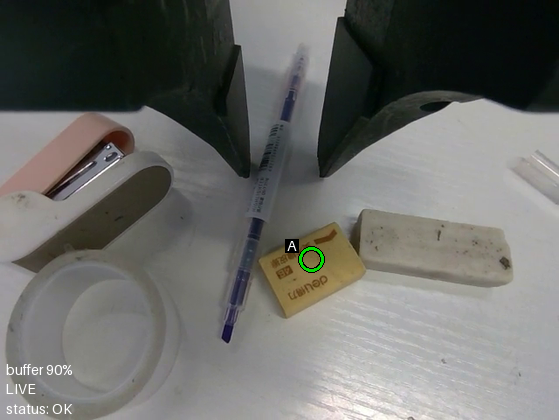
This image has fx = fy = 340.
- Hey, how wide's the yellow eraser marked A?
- 0.023 meters
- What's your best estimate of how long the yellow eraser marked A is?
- 0.032 meters
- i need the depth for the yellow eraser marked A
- 0.120 meters
